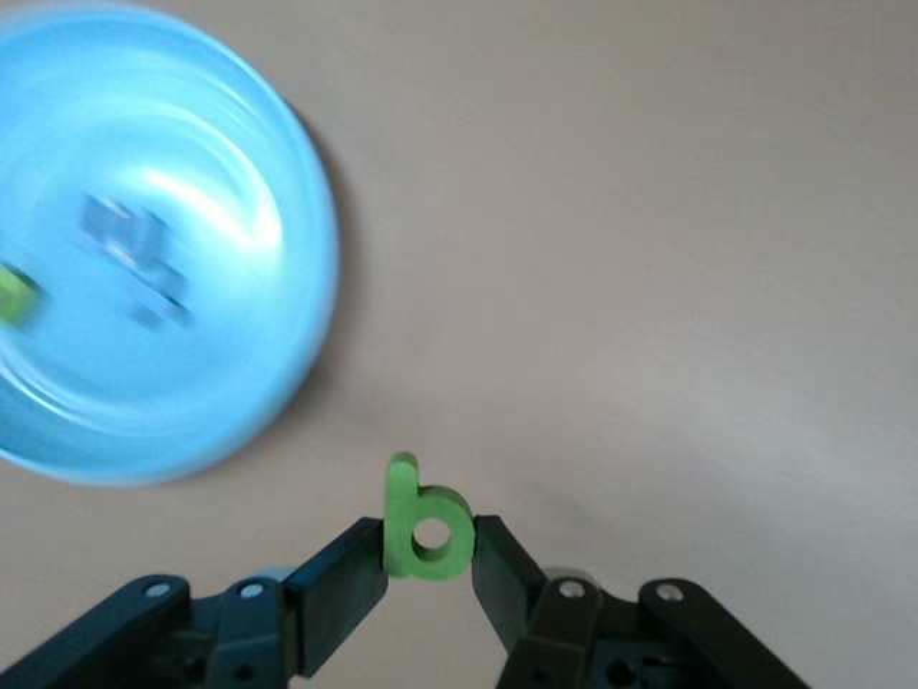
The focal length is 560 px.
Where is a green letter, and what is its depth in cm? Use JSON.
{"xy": [412, 503], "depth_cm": 14.2}
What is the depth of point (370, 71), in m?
0.251
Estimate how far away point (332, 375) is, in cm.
25.6
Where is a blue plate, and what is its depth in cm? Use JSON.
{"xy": [169, 240], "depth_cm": 25.1}
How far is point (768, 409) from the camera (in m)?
0.254
